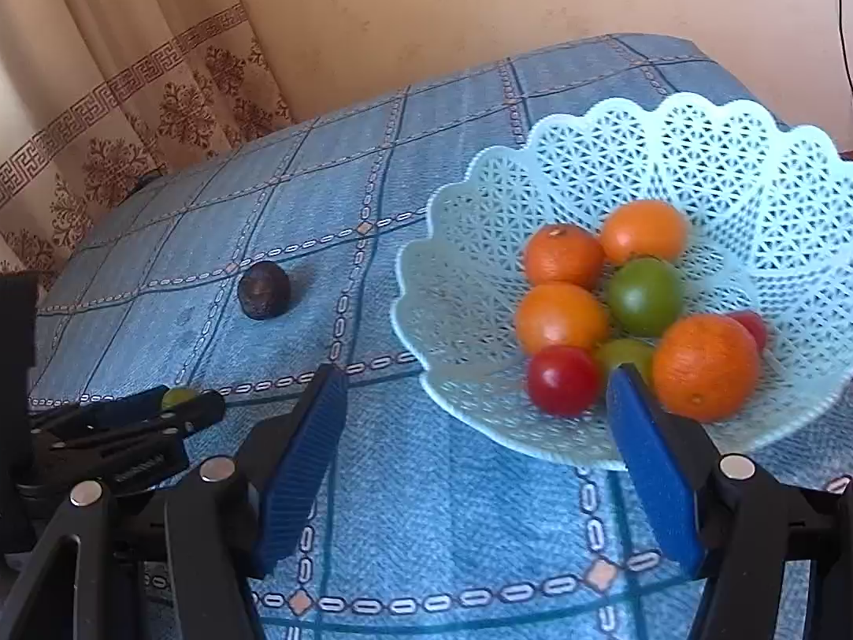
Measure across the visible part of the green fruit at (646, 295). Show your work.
True size ≈ 3.2 cm
Edges: (617, 322), (674, 270)
Apparent size = √((674 - 617)² + (322 - 270)²) = 77 px
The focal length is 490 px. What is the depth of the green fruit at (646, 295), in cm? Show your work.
Distance from the camera = focal length × true size / apparent size = 490 × 3.2 / 77 = 20.4 cm
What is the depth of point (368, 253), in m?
0.332
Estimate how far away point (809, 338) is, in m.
0.157
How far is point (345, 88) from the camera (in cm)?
116.8
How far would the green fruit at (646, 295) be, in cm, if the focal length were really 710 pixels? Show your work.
Distance from the camera = focal length × true size / apparent size = 710 × 3.2 / 77 = 29.5 cm
